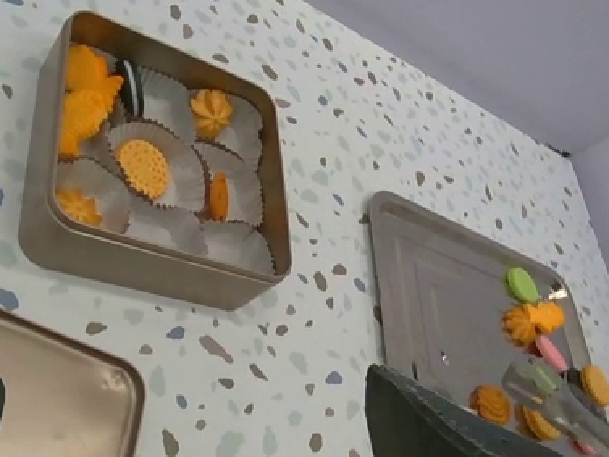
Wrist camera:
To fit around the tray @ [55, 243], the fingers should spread 192 millimetres.
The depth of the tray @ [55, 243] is 383 millimetres.
